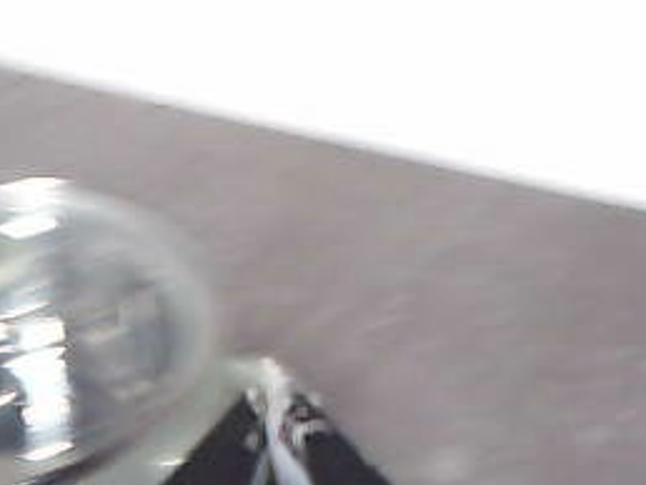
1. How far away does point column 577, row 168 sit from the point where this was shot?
~873 mm
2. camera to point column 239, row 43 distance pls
~953 mm
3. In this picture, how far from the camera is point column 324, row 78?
~933 mm
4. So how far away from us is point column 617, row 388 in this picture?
~669 mm
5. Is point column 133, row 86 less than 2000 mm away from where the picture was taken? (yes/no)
yes
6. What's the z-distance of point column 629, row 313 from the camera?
~734 mm
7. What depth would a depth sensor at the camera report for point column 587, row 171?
~871 mm
